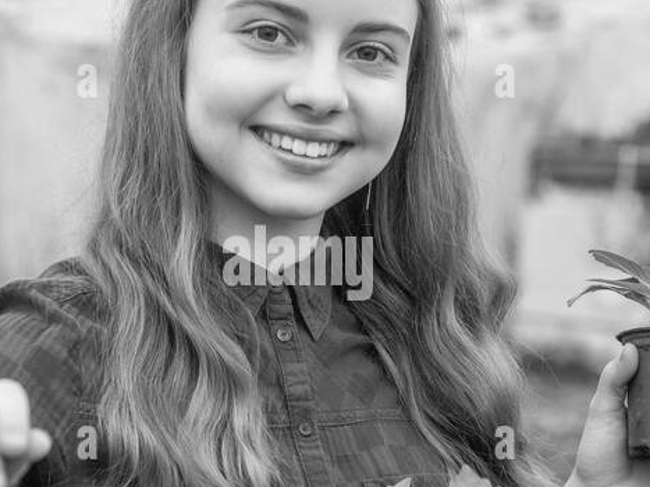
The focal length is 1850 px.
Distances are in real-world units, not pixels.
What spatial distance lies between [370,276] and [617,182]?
3774mm

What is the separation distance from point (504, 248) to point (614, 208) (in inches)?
14.3

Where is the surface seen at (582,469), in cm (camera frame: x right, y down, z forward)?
(25, 22, 178)

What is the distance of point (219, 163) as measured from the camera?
182cm

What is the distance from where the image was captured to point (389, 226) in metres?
2.06

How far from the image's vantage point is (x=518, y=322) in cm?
552

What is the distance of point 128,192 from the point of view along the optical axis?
1875mm

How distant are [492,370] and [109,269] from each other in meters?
0.44

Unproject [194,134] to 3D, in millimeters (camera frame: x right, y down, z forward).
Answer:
(-129, -108, 1828)

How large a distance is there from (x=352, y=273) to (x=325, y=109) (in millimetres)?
305

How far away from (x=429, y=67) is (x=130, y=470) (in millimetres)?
638

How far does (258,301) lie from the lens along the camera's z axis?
1886 millimetres

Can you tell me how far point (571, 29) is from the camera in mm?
5547

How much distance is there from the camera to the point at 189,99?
183cm

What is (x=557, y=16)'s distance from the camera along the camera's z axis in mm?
5528

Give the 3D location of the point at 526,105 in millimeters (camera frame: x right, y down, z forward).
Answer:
(614, -421, 5656)

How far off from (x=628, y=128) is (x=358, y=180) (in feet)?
12.9

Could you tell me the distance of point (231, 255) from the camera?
1891 mm
